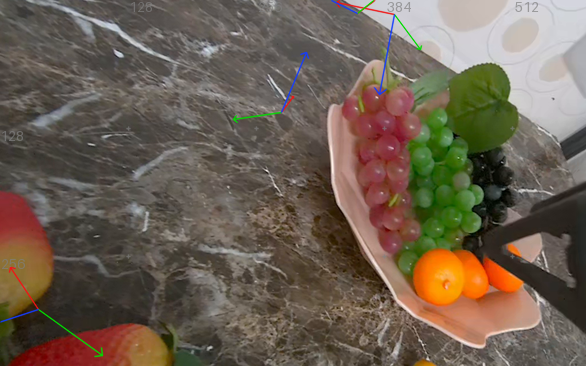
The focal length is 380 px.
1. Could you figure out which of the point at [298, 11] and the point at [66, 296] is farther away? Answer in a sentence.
The point at [298, 11] is more distant.
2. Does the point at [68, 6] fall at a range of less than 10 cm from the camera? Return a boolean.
False
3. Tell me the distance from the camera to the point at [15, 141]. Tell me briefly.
Looks like 25.1 cm.
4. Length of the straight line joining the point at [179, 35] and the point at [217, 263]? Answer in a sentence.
I'd say 18.0 cm.
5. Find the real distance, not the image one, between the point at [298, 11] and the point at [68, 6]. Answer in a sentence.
The distance is about 21.3 cm.
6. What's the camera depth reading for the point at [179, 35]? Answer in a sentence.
The point at [179, 35] sits about 34.3 cm away.
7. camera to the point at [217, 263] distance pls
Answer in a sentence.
The depth is 26.4 cm.
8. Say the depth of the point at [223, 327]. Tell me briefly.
24.6 cm.
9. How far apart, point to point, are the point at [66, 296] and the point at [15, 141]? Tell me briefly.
Best guess: 8.6 cm.
